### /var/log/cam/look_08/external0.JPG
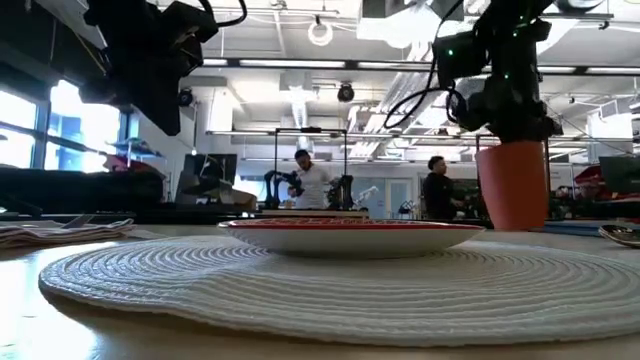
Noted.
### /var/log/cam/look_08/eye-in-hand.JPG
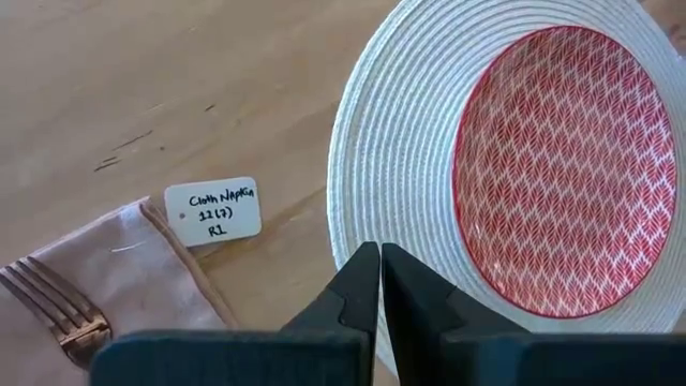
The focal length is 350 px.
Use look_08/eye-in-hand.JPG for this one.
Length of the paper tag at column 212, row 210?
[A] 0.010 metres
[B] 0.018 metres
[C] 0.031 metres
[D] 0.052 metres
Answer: D
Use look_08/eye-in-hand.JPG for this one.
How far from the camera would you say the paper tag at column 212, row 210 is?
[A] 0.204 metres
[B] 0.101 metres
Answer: A
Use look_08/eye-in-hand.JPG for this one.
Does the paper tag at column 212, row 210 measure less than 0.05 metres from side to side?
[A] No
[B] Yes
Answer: B
